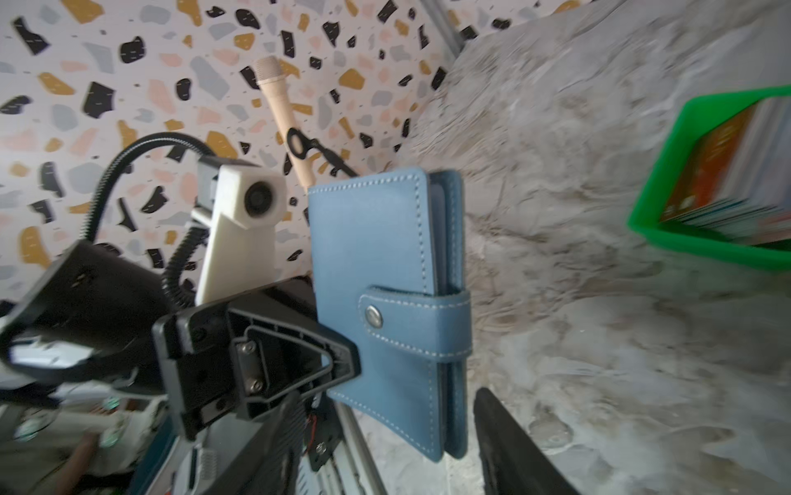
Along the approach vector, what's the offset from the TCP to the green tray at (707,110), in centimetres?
It's 20.6 centimetres.
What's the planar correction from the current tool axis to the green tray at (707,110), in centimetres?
Go 27.7 centimetres to the right and 7.8 centimetres up.
